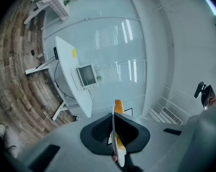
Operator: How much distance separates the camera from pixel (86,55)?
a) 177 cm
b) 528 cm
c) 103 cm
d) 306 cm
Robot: c
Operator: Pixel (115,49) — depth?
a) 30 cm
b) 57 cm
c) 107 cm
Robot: c
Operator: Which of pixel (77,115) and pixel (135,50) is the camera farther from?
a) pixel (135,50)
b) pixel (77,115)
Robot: b
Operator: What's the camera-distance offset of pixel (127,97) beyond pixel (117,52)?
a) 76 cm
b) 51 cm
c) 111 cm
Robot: b
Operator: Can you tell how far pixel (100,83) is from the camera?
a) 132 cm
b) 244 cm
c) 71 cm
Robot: a
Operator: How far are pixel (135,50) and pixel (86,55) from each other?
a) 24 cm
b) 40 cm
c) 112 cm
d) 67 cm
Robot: c
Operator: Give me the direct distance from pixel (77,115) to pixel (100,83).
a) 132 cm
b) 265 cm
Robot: a
